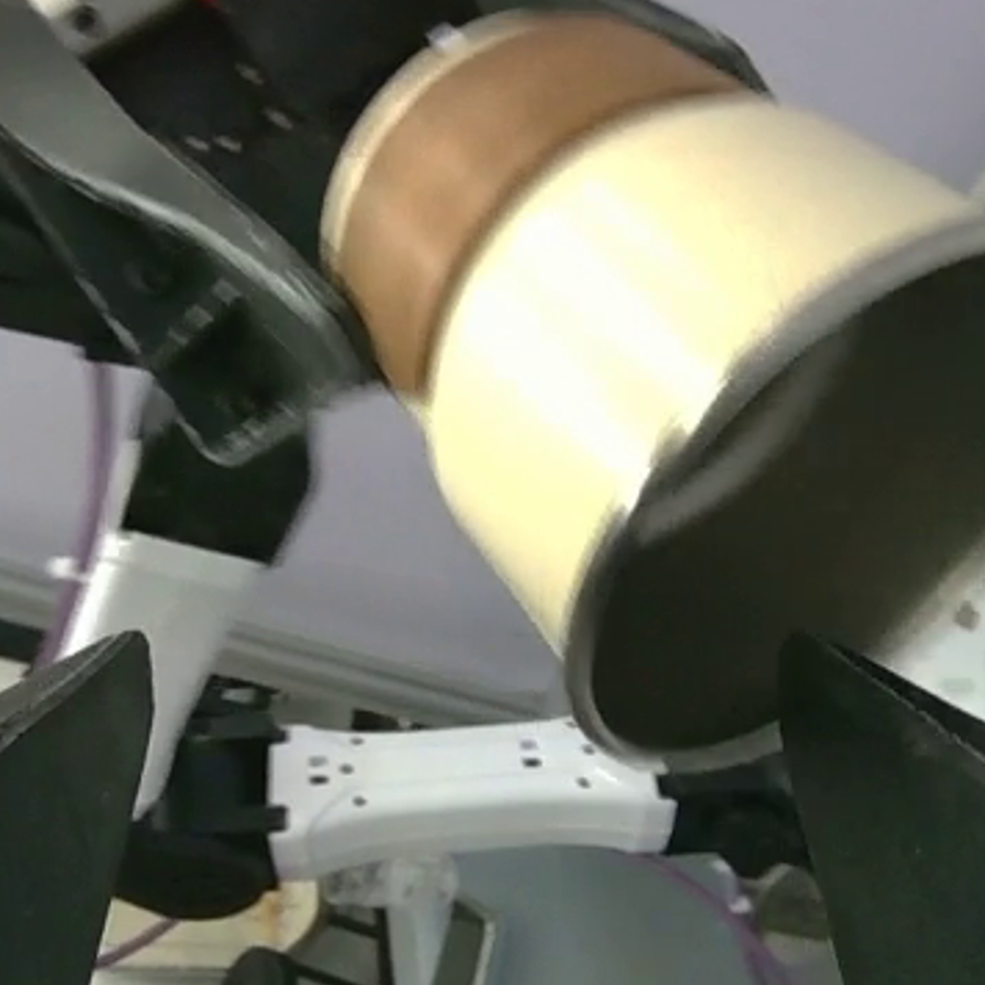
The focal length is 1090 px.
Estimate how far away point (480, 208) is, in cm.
12.3
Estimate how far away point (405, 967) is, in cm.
100.1
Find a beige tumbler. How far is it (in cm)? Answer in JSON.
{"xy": [657, 380], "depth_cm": 10.1}
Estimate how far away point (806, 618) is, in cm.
15.5
